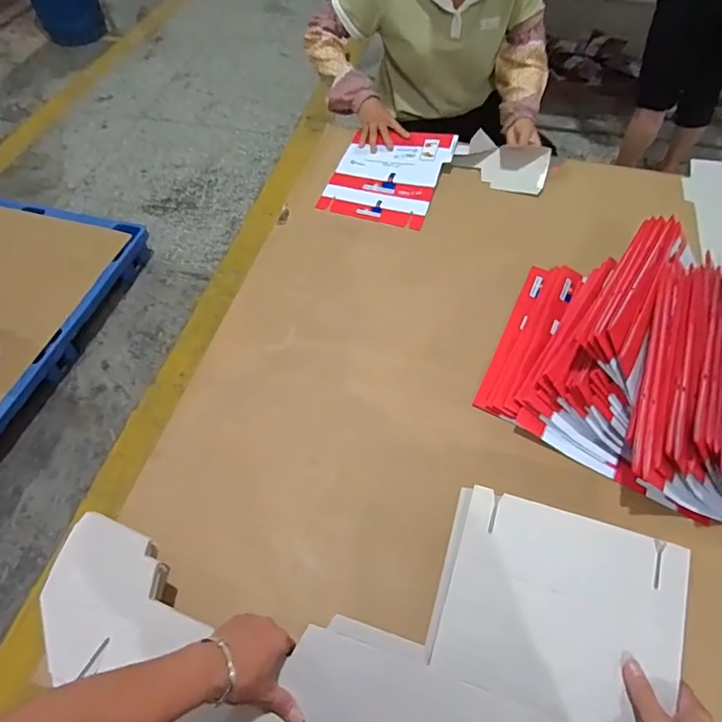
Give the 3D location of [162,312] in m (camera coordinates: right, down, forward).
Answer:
(-0.800, -0.196, 1.950)

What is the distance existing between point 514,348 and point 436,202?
1.408 feet

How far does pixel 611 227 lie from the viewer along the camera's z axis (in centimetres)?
100.2

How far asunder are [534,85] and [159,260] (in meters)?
1.58

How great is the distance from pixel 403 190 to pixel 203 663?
97.2 cm

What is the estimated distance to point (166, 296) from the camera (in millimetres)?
1981

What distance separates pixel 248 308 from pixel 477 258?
47.7 cm

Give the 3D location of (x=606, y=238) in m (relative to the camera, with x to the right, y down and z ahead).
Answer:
(0.499, -0.249, 0.981)

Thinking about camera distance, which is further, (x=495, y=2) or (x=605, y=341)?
(x=495, y=2)

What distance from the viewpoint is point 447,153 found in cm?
113.7

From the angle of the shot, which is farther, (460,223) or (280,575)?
(460,223)

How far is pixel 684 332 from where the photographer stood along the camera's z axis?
0.73 m

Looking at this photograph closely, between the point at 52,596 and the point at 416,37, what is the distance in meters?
1.38

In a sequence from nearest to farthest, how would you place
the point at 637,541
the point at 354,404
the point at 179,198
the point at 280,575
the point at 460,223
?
the point at 637,541
the point at 280,575
the point at 354,404
the point at 460,223
the point at 179,198

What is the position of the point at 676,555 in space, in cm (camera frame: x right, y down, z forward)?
(34.4, 21.2, 52.7)

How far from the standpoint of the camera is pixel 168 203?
2.37 metres

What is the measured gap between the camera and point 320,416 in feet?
2.39

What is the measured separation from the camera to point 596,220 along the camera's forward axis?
1.02 m

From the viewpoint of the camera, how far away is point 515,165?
1.13 m

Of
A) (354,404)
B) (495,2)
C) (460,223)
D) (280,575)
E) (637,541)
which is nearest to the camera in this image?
(637,541)

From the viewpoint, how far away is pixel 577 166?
1.15 m

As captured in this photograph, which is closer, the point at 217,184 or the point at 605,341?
the point at 605,341

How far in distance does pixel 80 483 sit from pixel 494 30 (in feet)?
5.81
